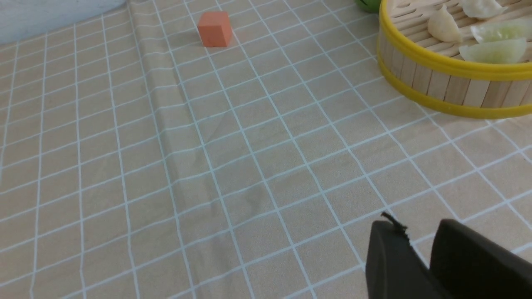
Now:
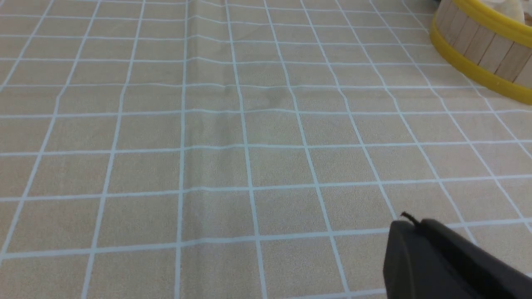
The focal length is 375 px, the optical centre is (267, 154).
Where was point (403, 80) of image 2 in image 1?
[363, 133]
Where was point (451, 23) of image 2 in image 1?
[391, 58]
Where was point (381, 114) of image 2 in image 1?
[350, 184]
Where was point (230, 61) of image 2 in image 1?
[208, 170]
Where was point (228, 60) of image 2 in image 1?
[206, 169]
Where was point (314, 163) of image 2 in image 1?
[304, 263]
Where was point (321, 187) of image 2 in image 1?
[314, 289]
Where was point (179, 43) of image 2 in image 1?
[160, 166]
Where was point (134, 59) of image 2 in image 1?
[127, 200]
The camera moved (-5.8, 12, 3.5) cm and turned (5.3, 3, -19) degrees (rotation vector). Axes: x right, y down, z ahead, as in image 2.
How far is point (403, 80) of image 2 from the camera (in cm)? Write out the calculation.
Same point in image 1: (363, 133)
Lens distortion: small
Without the rotation = (363, 133) rotated by (-5.3, -3, 19) degrees = (339, 196)
Shift in y = 196 - 80 = 116 px
Pixels from centre = 196 - 154 = 42 px
Depth = (focal length * move down - pixels from centre * move ahead) / shift = (375 * 12 - 42 * 3.5) / 116 = (4500 - 147) / 116 = 4353 / 116 = 37.5 cm
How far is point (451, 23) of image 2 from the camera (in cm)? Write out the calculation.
Same point in image 1: (391, 58)
Lens distortion: small
Without the rotation = (391, 58) rotated by (-5.3, -3, 19) degrees = (386, 136)
Shift in y = 136 - 23 = 113 px
Pixels from centre = 136 - 154 = -18 px
Depth = (focal length * move down - pixels from centre * move ahead) / shift = (375 * 12 - (-18) * 3.5) / 113 = (4500 - (-63)) / 113 = 4563 / 113 = 40.4 cm
